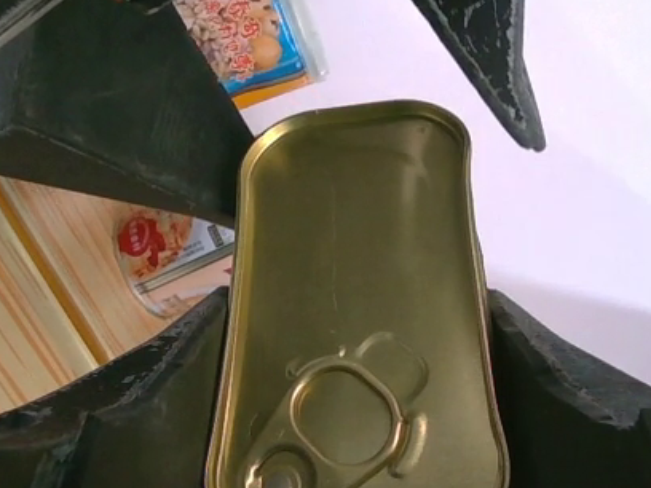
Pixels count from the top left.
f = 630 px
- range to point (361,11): 0.634 metres
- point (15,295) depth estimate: 0.260 metres
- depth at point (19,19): 0.104 metres
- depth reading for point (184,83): 0.156 metres
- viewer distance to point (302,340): 0.123 metres
